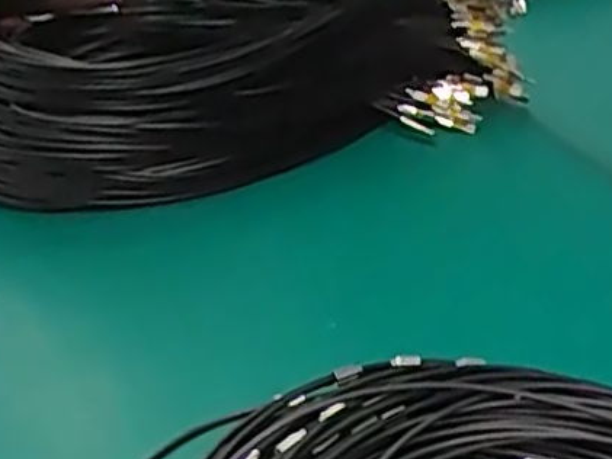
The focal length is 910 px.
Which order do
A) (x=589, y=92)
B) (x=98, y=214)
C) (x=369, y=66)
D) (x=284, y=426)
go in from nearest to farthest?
(x=284, y=426), (x=98, y=214), (x=369, y=66), (x=589, y=92)

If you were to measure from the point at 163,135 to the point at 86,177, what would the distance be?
0.065m

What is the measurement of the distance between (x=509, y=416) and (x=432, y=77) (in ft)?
1.368

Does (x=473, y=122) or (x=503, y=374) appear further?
(x=473, y=122)

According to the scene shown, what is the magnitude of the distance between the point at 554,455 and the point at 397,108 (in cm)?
39.9

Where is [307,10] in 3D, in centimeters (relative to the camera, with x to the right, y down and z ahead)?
(0.1, -18.5, 76.7)

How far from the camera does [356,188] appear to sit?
2.726 ft

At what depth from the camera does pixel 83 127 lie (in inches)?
25.93

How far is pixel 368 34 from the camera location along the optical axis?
0.780 metres

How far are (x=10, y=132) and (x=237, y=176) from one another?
6.80 inches

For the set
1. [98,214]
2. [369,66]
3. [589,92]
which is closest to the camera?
[98,214]

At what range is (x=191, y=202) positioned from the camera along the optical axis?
71.6 centimetres

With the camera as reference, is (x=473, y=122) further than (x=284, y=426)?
Yes

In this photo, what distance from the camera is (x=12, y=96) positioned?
0.686 m

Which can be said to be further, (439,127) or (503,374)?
(439,127)

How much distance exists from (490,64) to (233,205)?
27.7 cm

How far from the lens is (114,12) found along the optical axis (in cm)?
85.9

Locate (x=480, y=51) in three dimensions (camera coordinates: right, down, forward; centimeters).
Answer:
(15.8, -16.2, 82.0)

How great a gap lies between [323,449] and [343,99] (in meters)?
0.389

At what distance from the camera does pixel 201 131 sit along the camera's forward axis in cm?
70.1

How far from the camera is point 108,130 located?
67.4 centimetres

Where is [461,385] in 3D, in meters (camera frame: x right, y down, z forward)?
(0.082, 0.082, 0.479)

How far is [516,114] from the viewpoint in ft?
2.770
